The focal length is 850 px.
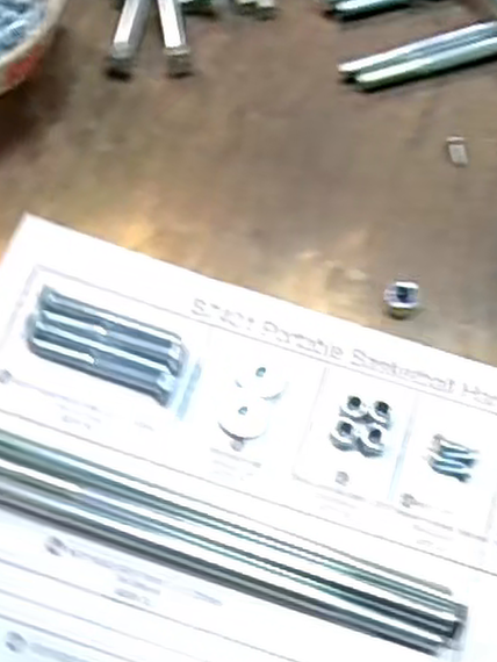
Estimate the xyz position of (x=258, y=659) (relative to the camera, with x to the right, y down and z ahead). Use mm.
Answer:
(4, 142, 355)

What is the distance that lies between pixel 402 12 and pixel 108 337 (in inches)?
10.33

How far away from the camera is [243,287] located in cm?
43.6

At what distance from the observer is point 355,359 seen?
41.8 centimetres

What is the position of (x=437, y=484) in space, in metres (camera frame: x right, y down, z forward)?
(0.088, 0.072, 0.391)

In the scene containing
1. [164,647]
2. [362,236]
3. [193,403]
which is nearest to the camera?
[164,647]

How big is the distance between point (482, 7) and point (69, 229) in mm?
270

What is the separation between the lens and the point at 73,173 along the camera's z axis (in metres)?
0.469

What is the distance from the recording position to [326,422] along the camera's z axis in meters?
0.403

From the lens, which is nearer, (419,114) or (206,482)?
(206,482)

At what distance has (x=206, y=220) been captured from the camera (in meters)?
0.455

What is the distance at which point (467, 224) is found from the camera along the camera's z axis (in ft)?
1.488

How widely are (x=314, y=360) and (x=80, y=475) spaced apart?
125 millimetres

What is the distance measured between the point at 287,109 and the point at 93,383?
19.2cm

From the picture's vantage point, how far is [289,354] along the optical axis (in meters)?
0.419

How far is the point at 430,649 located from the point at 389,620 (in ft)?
0.069

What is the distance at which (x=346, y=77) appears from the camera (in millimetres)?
490

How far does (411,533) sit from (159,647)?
12.4 cm

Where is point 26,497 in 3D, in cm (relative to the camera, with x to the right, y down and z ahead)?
(-10.0, 7.5, 37.7)

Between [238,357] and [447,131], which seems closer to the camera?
[238,357]

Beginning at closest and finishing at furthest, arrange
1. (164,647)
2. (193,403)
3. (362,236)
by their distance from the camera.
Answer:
1. (164,647)
2. (193,403)
3. (362,236)

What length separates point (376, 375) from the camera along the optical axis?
41.4 centimetres

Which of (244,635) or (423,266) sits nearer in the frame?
(244,635)
